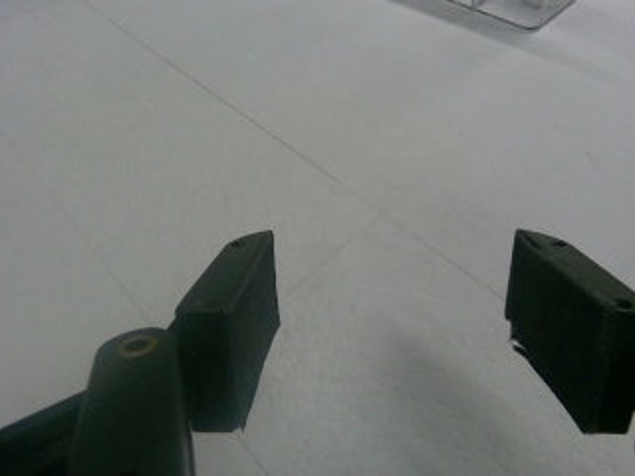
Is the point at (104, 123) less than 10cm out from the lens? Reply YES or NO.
NO
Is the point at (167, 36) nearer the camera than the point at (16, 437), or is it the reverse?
The point at (16, 437) is closer to the camera.
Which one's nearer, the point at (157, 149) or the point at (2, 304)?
Closer: the point at (2, 304)
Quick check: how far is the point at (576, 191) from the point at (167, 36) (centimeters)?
roughly 25.1cm
